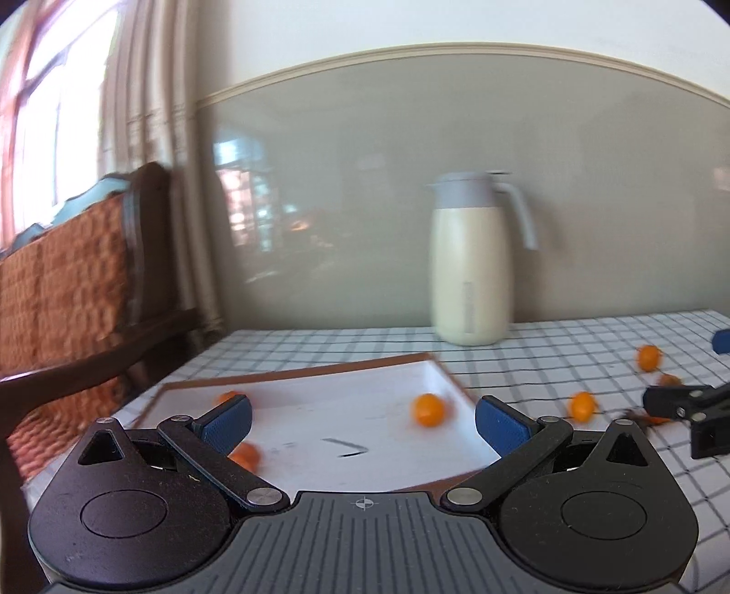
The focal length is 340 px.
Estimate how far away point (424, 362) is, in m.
0.406
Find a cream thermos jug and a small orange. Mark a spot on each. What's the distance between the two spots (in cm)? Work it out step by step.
Cream thermos jug: at (472, 281), depth ~ 50.1 cm
Small orange: at (427, 409), depth ~ 32.7 cm
Offset across the image ~ 17.7 cm
Depth offset = 50.1 - 32.7 = 17.4 cm
Distance = sqrt(offset across the image**2 + depth offset**2) = sqrt(17.7**2 + 17.4**2) = 24.8 cm
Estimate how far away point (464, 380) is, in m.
0.431
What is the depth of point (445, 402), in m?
0.357
